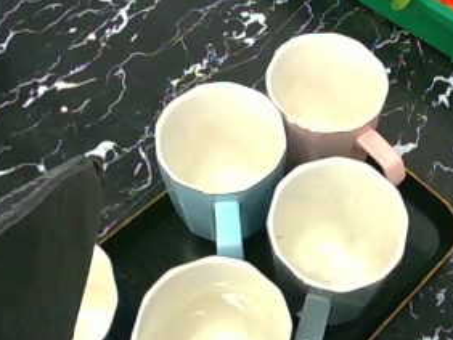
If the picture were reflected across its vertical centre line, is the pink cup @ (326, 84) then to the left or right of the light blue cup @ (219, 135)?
left

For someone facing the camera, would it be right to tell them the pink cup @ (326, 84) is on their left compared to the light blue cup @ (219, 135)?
yes

